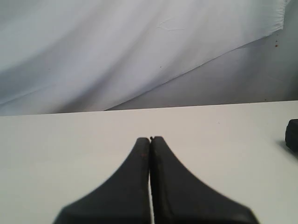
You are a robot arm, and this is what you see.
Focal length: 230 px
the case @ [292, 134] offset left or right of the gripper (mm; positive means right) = 287
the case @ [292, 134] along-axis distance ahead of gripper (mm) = 309
